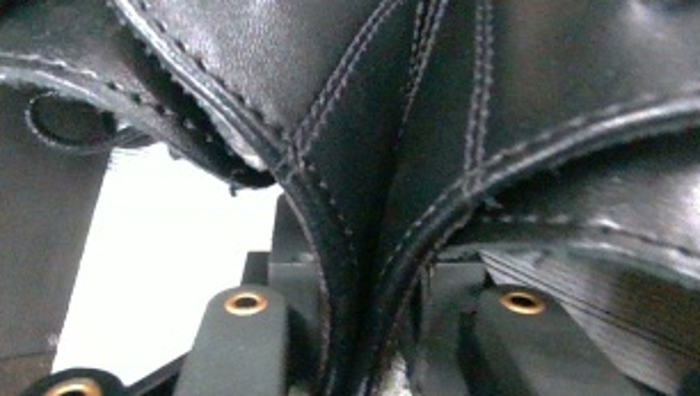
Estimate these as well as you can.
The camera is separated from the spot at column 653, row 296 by 12.7 cm.
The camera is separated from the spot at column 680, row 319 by 11.9 cm.
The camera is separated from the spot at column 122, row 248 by 16.8 cm.
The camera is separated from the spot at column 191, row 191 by 16.5 cm.
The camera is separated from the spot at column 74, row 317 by 16.9 cm.
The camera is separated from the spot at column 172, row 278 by 16.4 cm.
